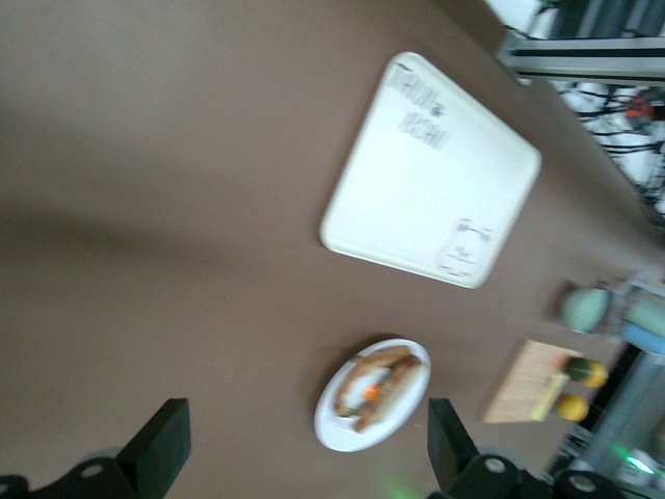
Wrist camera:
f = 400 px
**Depth difference? the point at (590,334) vs. the point at (564,479). A rough figure will do. Say it as you would aloud.**
one hundred nine centimetres

**What depth does the camera see the point at (542,60) at? A rough figure will do. Say it as you would aloud.**
fifty-four centimetres

**how far past the point at (20,282) is the point at (369,343), depth-wise
A rough figure will do. Say it as you would aloud.**
thirty centimetres

**Give me the range from the camera to the point at (137,67). A rough figure will do. Say it as you would aloud.**
thirty-five centimetres

**For this image, determine the depth of the point at (397,346). A rough figure will do. Say it as you would aloud.**
sixty-five centimetres

